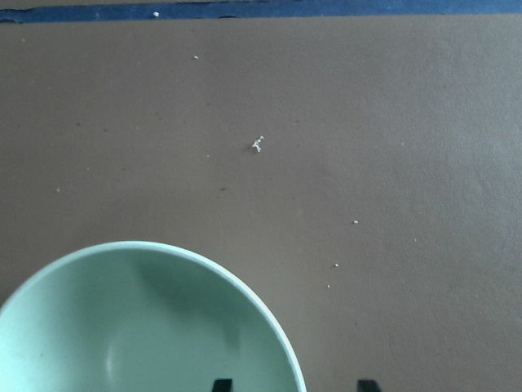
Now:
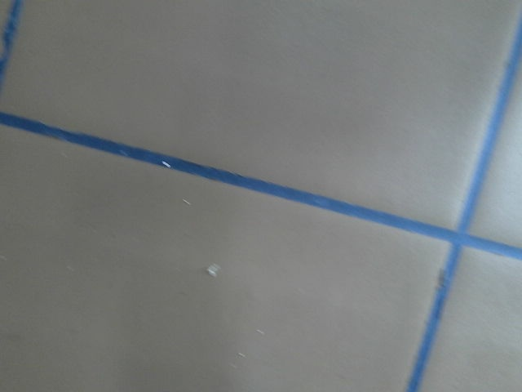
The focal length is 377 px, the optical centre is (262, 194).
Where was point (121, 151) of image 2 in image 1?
[93, 14]
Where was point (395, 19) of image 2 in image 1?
out of view
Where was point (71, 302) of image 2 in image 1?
[62, 238]
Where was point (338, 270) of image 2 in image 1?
[445, 100]
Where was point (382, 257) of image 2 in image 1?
[510, 64]
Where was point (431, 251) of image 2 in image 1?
out of view
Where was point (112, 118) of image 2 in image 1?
out of view
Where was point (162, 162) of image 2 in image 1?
[150, 14]
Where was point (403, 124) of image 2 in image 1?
out of view
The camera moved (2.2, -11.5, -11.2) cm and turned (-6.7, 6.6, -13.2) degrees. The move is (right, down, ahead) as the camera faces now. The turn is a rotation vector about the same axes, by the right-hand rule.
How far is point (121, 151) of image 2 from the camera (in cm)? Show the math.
Same point in image 1: (93, 14)
Lens distortion: small
With the camera's turn undone = (93, 14) rotated by (6.7, -6.6, 13.2) degrees = (81, -101)
Shift in y = -101 − 151 = -252 px
Pixels from centre = -101 − 194 = -295 px
Depth = (focal length × move down − pixels from centre × move ahead) / shift = (377 × (-11.5) − (-295) × (-11.2)) / (-252) = (-4335.5 − 3304) / (-252) = -7639.5 / (-252) = 30.3 cm
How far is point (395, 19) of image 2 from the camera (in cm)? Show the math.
Same point in image 1: out of view, so can't triangulate
Depth ≈ 30.7 cm
